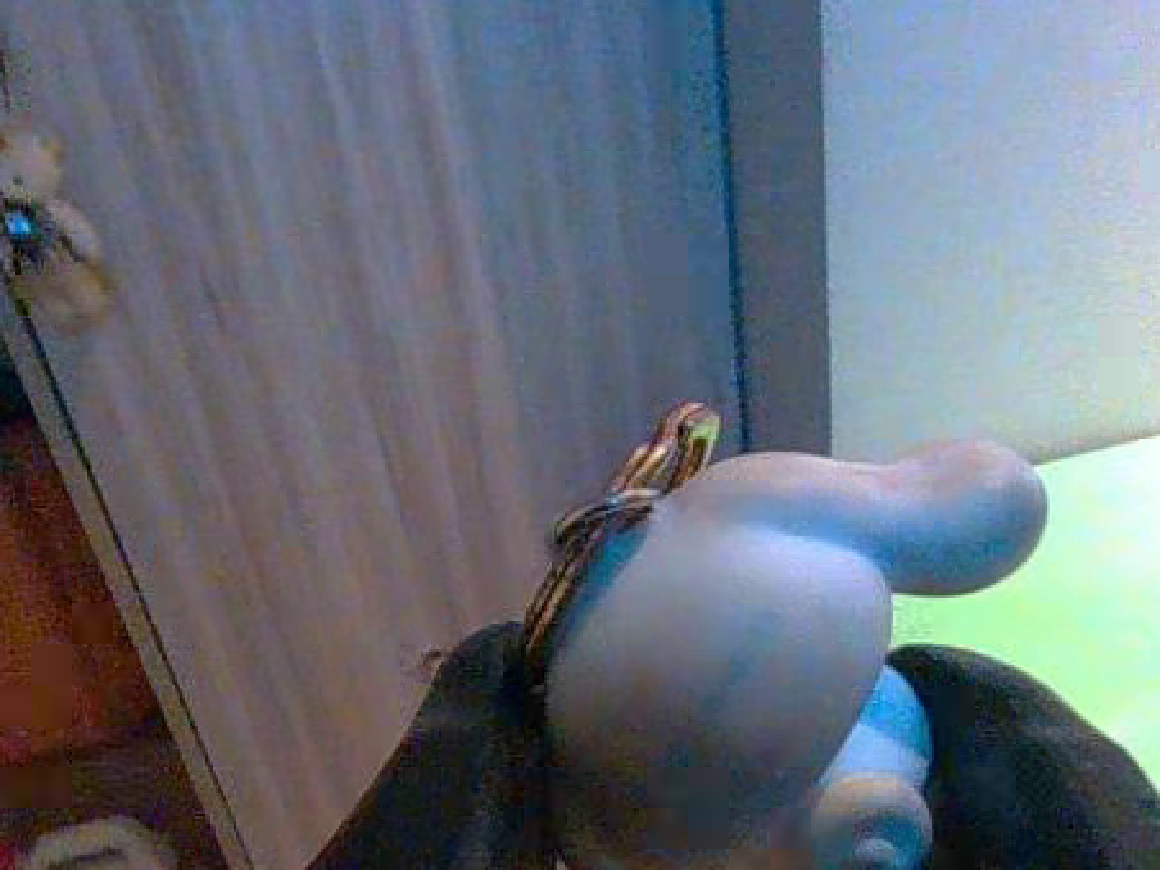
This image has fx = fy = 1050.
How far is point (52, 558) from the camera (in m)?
0.83
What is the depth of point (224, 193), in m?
0.71
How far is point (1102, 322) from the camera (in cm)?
78.9
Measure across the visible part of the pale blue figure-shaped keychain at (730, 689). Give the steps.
Actual size: about 3.5 cm
Edges: (528, 617), (927, 759)
Size in the image = sqrt((927 - 528)^2 + (759 - 617)^2) = 424 px
